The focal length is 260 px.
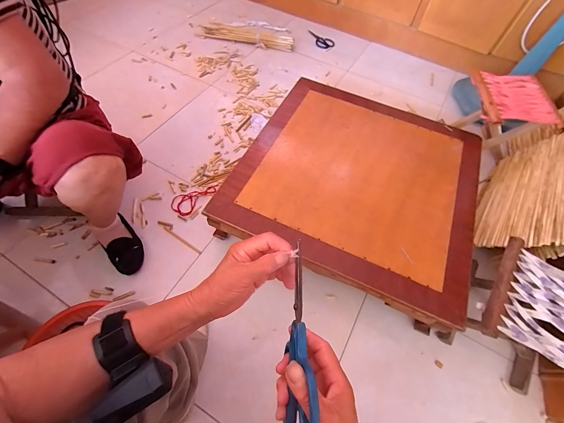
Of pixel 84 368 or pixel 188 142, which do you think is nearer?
pixel 84 368

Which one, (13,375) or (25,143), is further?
(25,143)

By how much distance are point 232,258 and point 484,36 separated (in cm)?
146.4

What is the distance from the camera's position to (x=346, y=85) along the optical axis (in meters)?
1.250

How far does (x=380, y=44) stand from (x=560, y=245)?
121.2 cm

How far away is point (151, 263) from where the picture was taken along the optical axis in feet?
2.731

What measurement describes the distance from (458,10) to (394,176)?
3.032 feet

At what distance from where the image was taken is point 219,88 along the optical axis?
1203 millimetres

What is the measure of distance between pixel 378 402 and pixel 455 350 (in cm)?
24.6

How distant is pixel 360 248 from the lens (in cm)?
66.3

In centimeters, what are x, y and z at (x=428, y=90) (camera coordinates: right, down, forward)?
(68.5, -56.5, 124.0)

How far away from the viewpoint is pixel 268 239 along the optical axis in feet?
1.017

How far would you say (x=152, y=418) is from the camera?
38.5 centimetres

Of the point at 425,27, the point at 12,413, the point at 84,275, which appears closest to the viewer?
the point at 12,413

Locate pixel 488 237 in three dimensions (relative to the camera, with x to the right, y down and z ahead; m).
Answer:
(0.604, 0.075, 0.775)

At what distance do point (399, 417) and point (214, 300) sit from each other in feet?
2.107

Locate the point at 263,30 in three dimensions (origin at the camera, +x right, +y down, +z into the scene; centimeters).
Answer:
(-10.2, -97.1, 142.0)

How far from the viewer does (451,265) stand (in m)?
0.647

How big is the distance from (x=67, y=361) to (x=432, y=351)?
2.565 ft

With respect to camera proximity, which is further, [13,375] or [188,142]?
[188,142]

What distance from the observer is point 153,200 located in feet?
2.916

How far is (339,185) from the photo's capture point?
0.754 metres

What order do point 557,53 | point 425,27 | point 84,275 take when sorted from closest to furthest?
1. point 84,275
2. point 557,53
3. point 425,27
